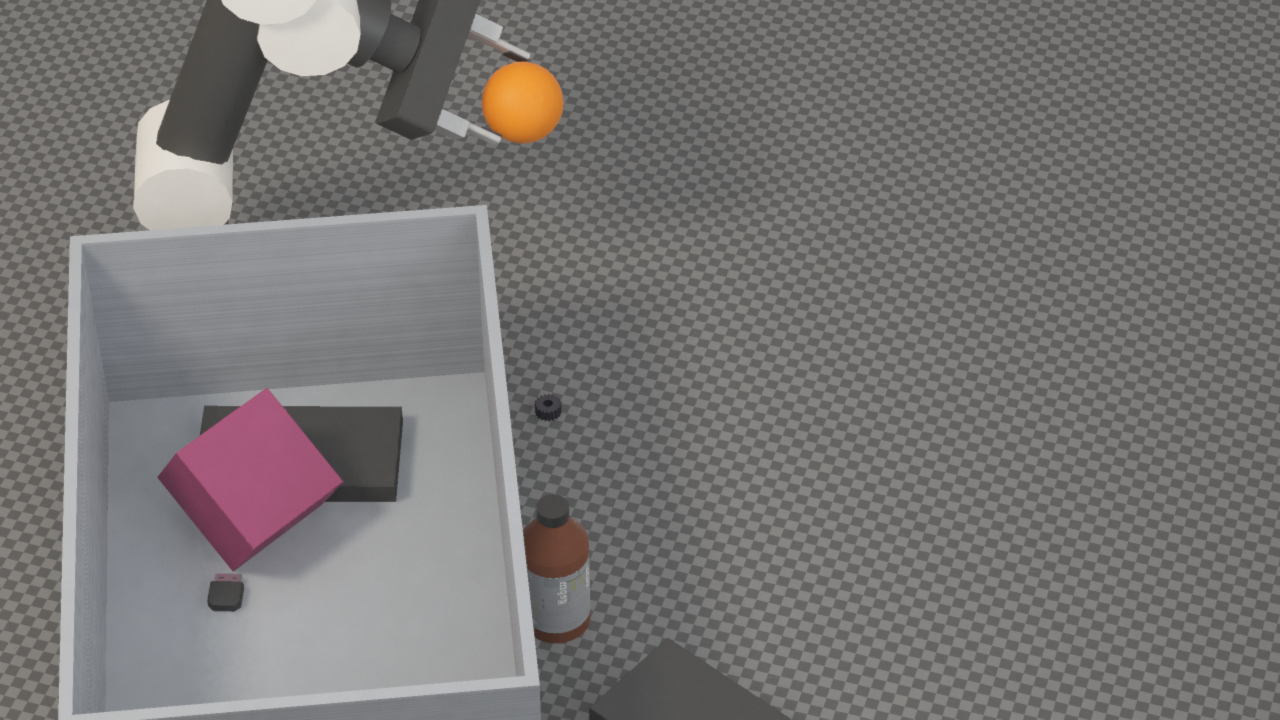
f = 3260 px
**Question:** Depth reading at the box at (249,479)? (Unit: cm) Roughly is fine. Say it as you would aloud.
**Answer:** three hundred six centimetres

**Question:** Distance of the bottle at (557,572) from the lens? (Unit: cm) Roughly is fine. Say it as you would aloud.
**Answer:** two hundred ninety-seven centimetres

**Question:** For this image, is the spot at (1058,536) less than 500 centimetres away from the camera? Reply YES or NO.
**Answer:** YES

